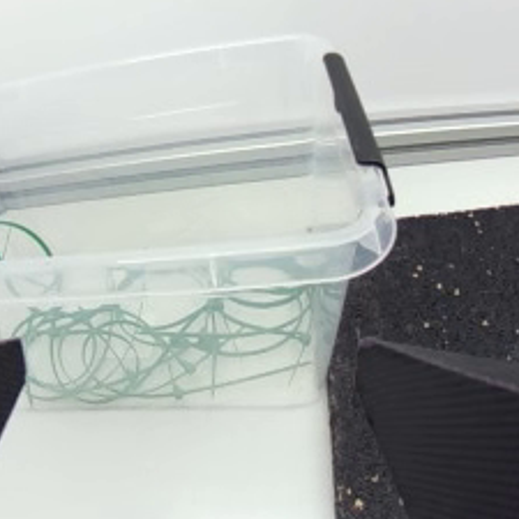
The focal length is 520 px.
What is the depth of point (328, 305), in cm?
23.1
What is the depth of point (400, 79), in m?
0.460
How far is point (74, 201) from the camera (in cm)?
52.4
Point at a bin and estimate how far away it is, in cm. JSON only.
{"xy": [125, 213], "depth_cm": 49.5}
